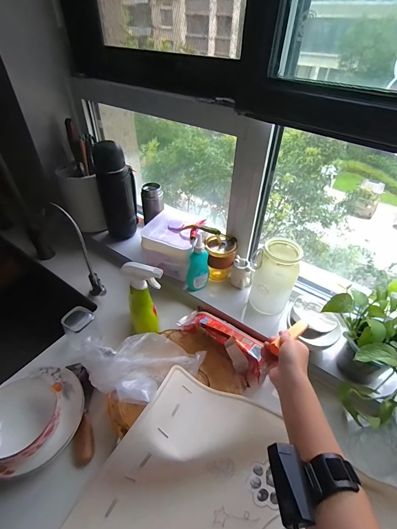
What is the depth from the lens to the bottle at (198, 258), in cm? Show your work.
Opposite edges: (201, 232), (191, 291)
Real span across the line of sight: about 15.4 cm
Span in the image = sqrt((201 - 191)^2 + (291 - 232)^2) = 60 px
Focal length: about 270 px
Distance from the camera = focal length * real span / span in the image = 270 * 15.4 / 60 = 69.3 cm
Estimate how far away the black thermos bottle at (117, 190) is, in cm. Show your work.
Opposite edges: (107, 140), (128, 239)
Real span across the line of sight: about 31.3 cm
Span in the image = sqrt((128 - 107)^2 + (239 - 140)^2) = 101 px
Distance from the camera = focal length * real span / span in the image = 270 * 31.3 / 101 = 83.7 cm
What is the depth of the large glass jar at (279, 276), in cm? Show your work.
Opposite edges: (282, 237), (265, 315)
Real span across the line of sight: about 19.1 cm
Span in the image = sqrt((282 - 265)^2 + (315 - 237)^2) = 80 px
Distance from the camera = focal length * real span / span in the image = 270 * 19.1 / 80 = 64.5 cm
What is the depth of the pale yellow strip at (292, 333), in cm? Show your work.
Opposite edges: (270, 352), (305, 321)
Real span across the line of sight: about 8.8 cm
Span in the image = sqrt((305 - 270)^2 + (352 - 321)^2) = 47 px
Distance from the camera = focal length * real span / span in the image = 270 * 8.8 / 47 = 50.6 cm
